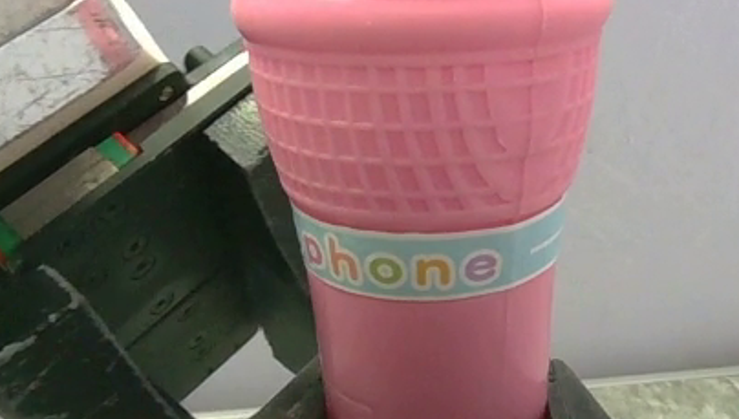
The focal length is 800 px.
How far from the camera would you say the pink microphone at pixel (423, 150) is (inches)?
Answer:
about 3.5 inches
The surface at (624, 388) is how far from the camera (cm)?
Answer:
about 63.2 centimetres
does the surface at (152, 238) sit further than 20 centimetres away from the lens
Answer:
no
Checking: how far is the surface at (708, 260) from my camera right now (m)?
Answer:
about 0.634 metres
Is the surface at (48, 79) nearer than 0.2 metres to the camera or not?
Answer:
yes
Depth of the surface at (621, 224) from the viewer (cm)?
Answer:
about 61.5 centimetres
